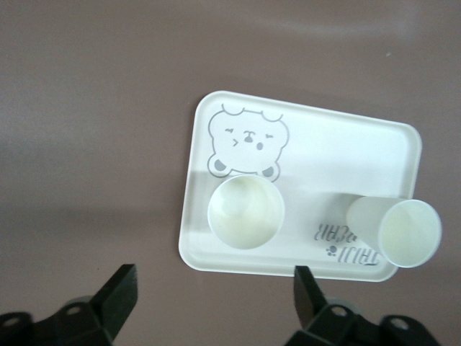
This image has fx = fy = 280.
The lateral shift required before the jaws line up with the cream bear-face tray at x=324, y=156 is 13.0 cm right.
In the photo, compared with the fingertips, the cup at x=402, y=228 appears higher.
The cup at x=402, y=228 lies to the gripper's right.
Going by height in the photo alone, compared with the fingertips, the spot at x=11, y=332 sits lower.
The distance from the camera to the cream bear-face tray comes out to 36.5 cm.
